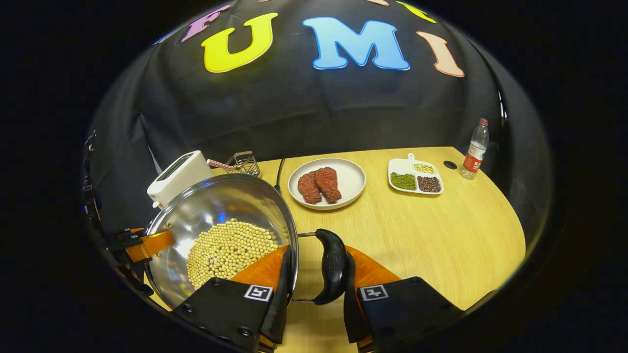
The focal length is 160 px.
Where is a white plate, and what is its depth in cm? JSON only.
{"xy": [352, 177], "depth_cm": 44.2}
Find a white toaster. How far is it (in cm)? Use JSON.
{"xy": [188, 170], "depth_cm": 33.8}
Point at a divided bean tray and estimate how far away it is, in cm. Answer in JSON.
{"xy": [400, 165], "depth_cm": 44.0}
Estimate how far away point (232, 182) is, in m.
0.21
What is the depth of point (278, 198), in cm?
16.5
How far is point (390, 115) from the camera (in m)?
0.50
